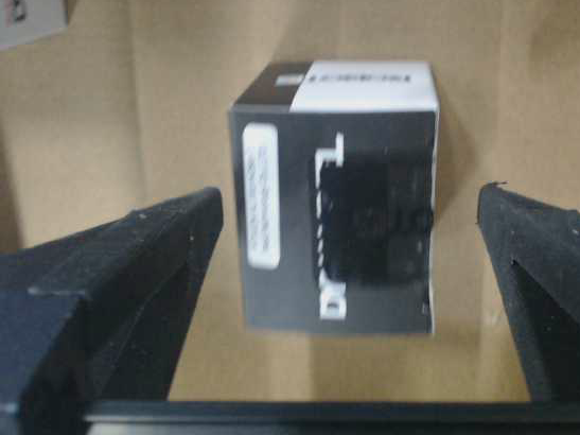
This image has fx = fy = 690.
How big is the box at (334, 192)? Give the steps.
Physical size ≈ 7.5 cm
Edges: (334, 62), (334, 332)
Size in pixels = 332 - 62 = 270 px
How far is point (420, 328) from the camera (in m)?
0.168
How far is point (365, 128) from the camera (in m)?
0.152
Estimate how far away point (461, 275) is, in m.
0.221
